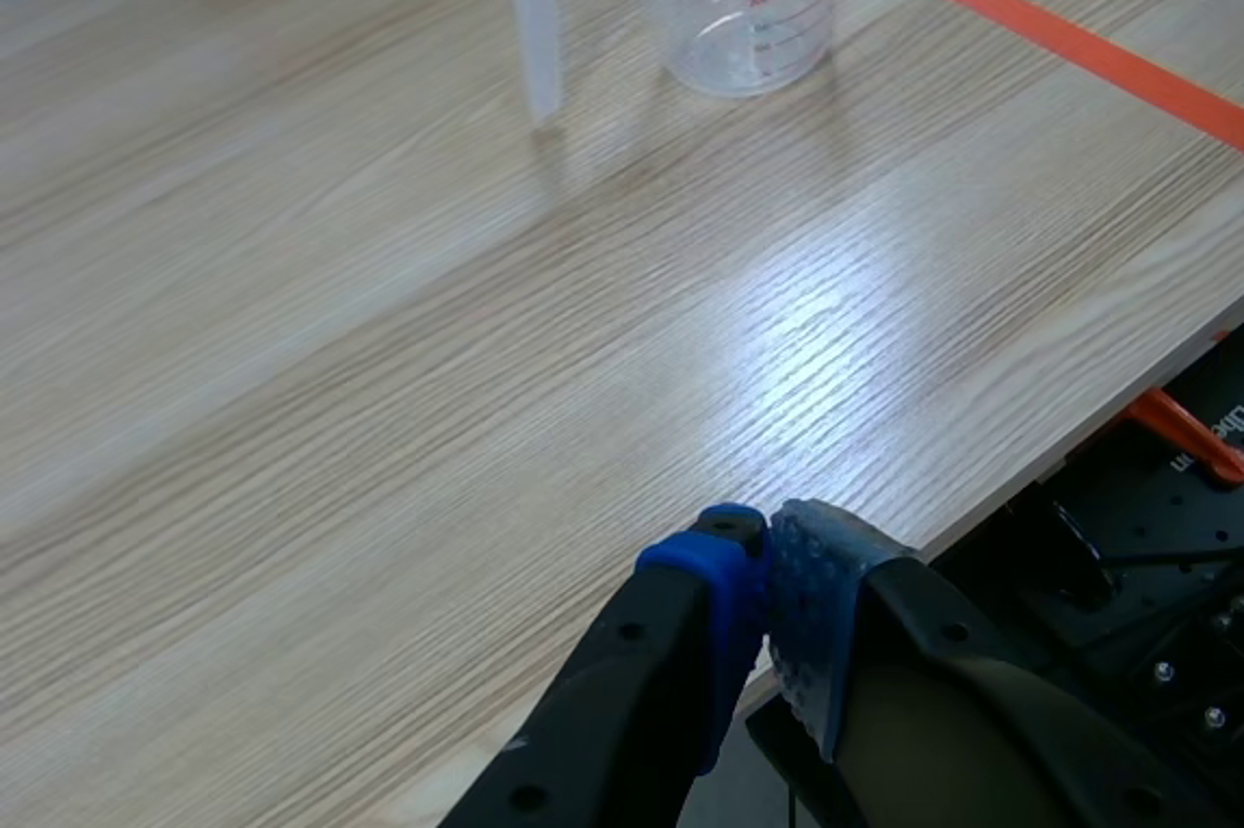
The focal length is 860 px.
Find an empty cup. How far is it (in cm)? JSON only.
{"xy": [748, 16], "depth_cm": 32.1}
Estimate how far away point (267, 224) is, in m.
0.36
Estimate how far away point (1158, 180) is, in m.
0.30
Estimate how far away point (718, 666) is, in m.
0.11
